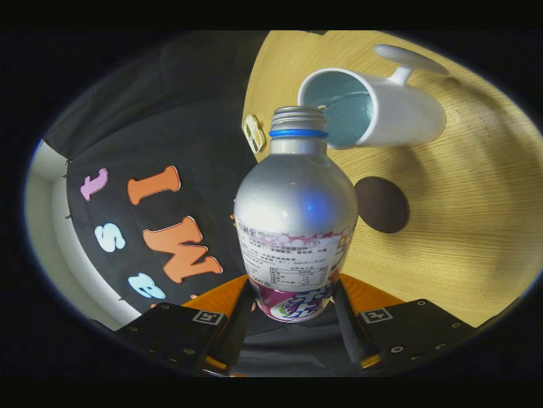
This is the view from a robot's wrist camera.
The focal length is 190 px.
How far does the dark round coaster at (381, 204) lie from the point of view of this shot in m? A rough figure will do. 0.18
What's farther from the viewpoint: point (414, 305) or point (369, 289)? point (369, 289)
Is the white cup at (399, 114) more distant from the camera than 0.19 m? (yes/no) No
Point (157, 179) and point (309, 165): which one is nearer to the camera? point (309, 165)
